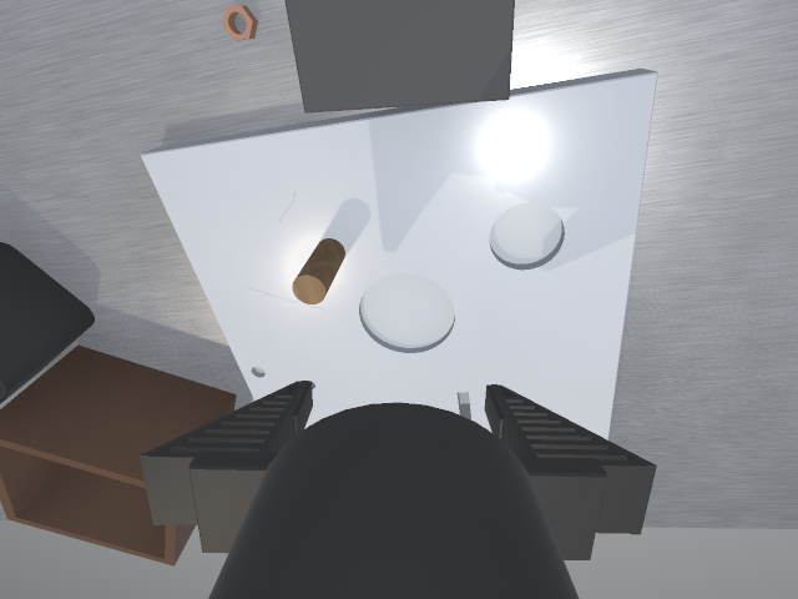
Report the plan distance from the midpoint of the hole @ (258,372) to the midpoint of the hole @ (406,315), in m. approximately 0.087 m
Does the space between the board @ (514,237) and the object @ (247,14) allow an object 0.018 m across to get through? yes
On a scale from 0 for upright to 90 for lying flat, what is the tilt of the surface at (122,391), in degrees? approximately 0 degrees
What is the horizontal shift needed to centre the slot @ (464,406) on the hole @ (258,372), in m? approximately 0.107 m
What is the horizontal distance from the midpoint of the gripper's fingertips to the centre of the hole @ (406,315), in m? approximately 0.005 m
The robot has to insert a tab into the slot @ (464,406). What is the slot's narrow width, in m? approximately 0.006 m
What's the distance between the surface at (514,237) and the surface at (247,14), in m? approximately 0.123 m
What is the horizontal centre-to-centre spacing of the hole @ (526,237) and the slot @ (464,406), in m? approximately 0.095 m
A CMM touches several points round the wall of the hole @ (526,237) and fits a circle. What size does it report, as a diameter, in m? approximately 0.028 m
